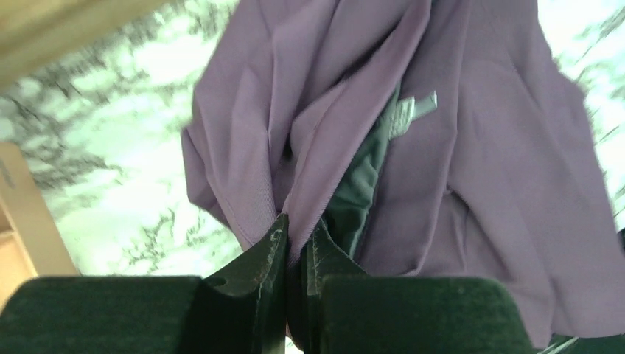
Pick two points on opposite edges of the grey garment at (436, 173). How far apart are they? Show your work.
Actual size: about 38.5 cm
Endpoints: (186, 173), (601, 173)
Apparent size = 601 - 186 = 415 px
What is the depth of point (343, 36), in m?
0.234
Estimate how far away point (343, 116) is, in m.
0.155
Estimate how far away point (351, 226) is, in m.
0.164
